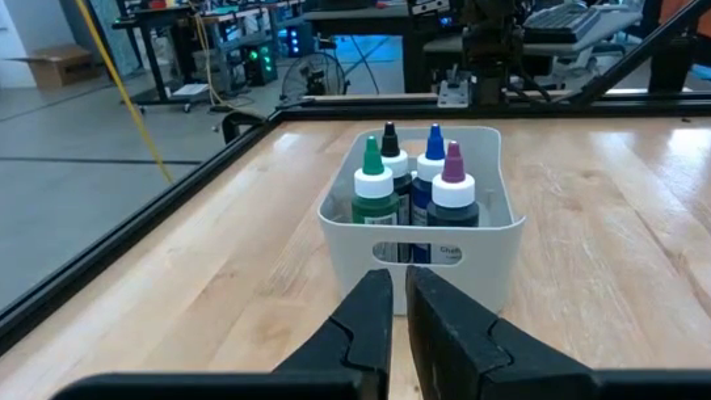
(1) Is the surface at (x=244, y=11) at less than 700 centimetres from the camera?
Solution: Yep
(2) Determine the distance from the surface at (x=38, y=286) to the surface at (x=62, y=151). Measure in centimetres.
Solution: Best guess: 362.9 centimetres.
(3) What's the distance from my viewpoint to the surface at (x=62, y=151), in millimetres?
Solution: 3331 millimetres, roughly.
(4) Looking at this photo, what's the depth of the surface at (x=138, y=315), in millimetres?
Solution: About 346 millimetres.
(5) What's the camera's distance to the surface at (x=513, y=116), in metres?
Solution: 0.704 metres.
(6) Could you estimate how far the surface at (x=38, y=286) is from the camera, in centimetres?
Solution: Around 36.7 centimetres.
